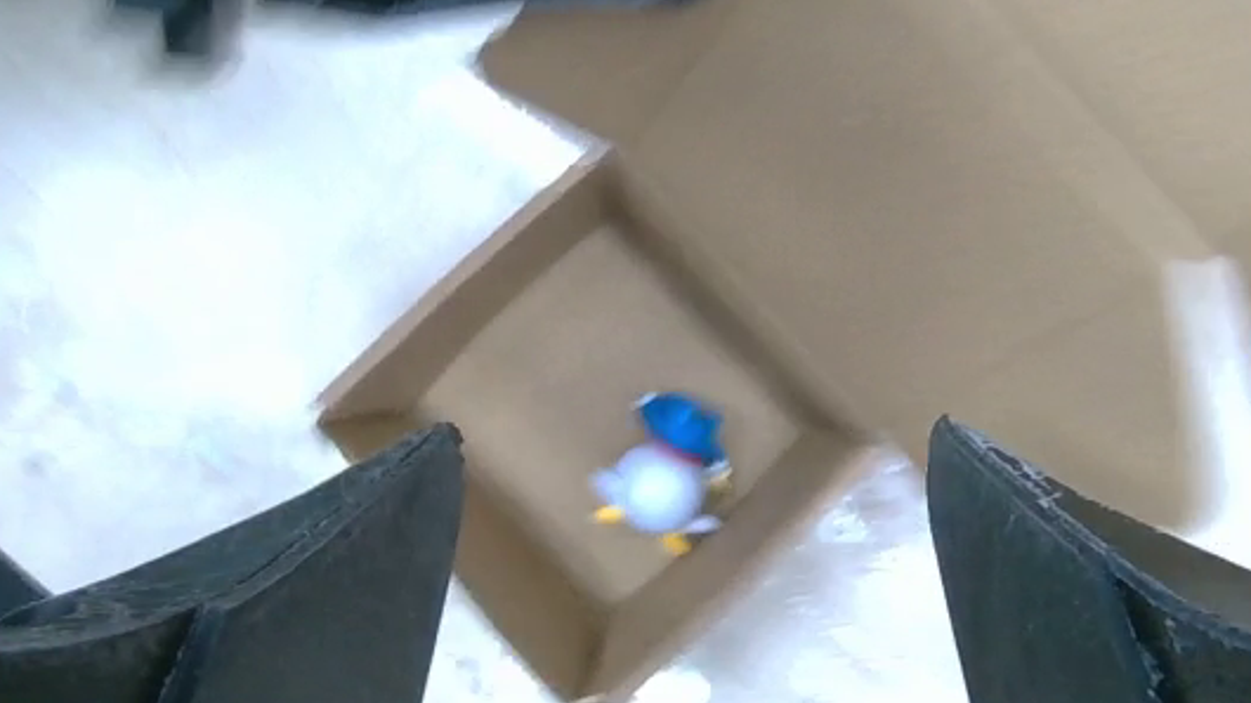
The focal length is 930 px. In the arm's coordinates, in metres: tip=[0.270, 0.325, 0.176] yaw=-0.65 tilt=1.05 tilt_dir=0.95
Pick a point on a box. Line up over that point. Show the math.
Box: pixel (1094, 20)
Going straight down, the gripper lands at: (716, 468)
Gap right in the picture ≈ 0.067 m
Gap up in the picture ≈ 0.070 m
Picture right, in the arm's axes = (cos(yaw), sin(yaw)) = (cos(-0.65), sin(-0.65)) = (0.796, -0.605)
Picture up, in the arm's axes = (-sin(yaw), cos(yaw)) = (0.605, 0.796)
Move = gap right × picture right + gap up × picture up = 0.067 × (0.796, -0.605) + 0.070 × (0.605, 0.796) = (0.096, 0.015) m
New position = tip + move = (0.270, 0.325) + (0.096, 0.015) = (0.366, 0.340) m
Length of the move = √(0.096² + 0.015²) = 0.097 m
Lined up already (within 0.02 m)? 0.097 ≥ 0.02, so no
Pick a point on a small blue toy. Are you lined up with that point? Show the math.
Small blue toy: pixel (659, 487)
Going straight down, the gripper lands at: (716, 468)
Gap right in the picture ≈ -0.017 m
Gap up in the picture ≈ -0.006 m
Picture right, in the arm's axes = (cos(yaw), sin(yaw)) = (cos(-0.65), sin(-0.65)) = (0.796, -0.605)
Picture up, in the arm's axes = (-sin(yaw), cos(yaw)) = (0.605, 0.796)
Move = gap right × picture right + gap up × picture up = -0.017 × (0.796, -0.605) + (-0.006) × (0.605, 0.796) = (-0.017, 0.006) m
New position = tip + move = (0.270, 0.325) + (-0.017, 0.006) = (0.253, 0.331) m
Length of the move = √((-0.017)² + 0.006²) = 0.018 m
Lined up (within 0.02 m)? 0.018 < 0.02, so yes
